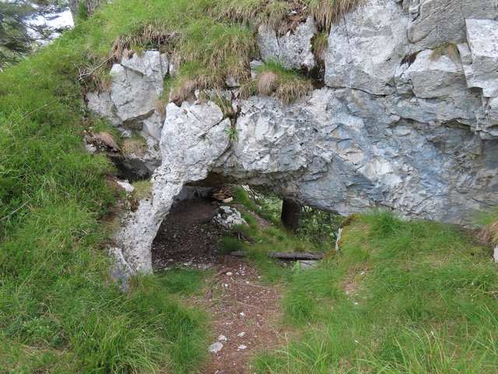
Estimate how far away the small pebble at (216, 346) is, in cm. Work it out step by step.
Endpoints: (208, 347), (222, 347)
Physical span ≈ 16.0 cm
Span in the image = 222 - 208 = 14 px
Focal length ≈ 360 px
Distance from the camera = focal length · physical span / span in the image = 360 · 16.0 / 14 = 411.4 cm
